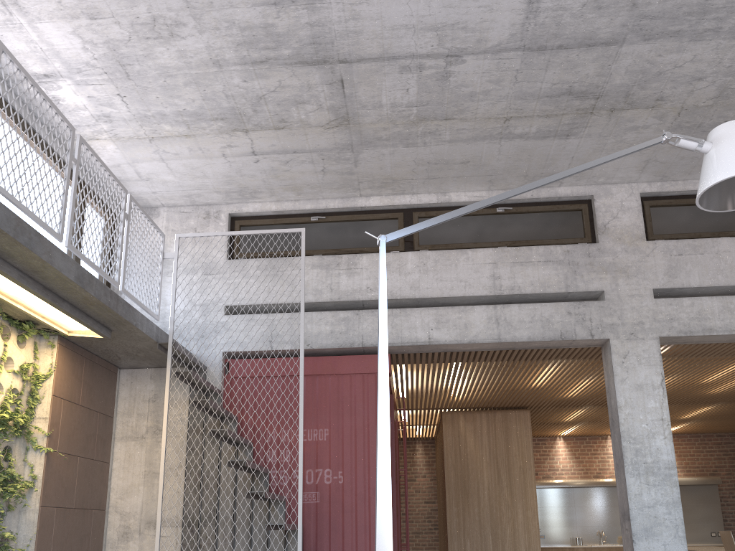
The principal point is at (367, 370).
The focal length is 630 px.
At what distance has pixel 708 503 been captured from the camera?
13457 millimetres

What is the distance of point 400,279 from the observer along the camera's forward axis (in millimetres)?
7235

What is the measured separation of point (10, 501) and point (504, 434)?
7467 millimetres

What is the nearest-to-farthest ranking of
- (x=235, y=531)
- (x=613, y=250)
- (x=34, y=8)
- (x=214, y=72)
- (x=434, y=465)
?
(x=34, y=8), (x=214, y=72), (x=235, y=531), (x=613, y=250), (x=434, y=465)

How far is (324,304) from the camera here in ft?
24.0

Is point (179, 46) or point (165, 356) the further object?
point (165, 356)

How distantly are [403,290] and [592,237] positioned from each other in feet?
7.48

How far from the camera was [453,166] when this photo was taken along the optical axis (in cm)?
692

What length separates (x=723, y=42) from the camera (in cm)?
520

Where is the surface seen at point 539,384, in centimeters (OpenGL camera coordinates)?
(249, -20, -912)

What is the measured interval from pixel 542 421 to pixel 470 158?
6.88m

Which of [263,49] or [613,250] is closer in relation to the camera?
[263,49]

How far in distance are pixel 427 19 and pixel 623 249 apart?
140 inches

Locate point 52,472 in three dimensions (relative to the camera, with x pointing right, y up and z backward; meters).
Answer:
(-2.88, -0.94, -5.76)

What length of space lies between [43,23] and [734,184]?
5043 millimetres

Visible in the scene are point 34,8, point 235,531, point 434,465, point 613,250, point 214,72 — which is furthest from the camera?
point 434,465

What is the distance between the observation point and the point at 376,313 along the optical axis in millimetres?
7159

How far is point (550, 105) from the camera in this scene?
5951 millimetres

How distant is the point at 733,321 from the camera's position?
22.4 feet

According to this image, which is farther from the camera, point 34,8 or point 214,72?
point 214,72

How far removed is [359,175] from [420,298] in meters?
1.54

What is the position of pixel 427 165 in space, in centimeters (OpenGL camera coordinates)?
(66, 225, -689)

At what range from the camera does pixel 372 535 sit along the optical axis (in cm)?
668
